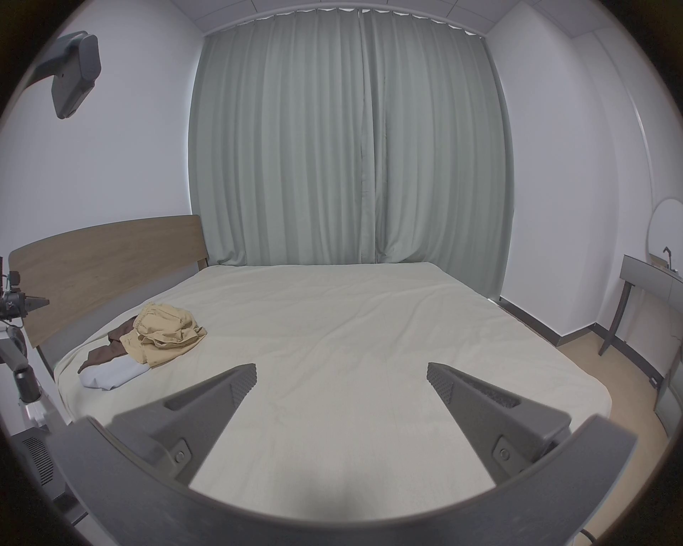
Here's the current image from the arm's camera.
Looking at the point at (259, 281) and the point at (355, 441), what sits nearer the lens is the point at (355, 441).
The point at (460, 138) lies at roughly one thousand one hundred five millimetres from the camera.
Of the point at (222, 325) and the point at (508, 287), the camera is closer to the point at (222, 325).
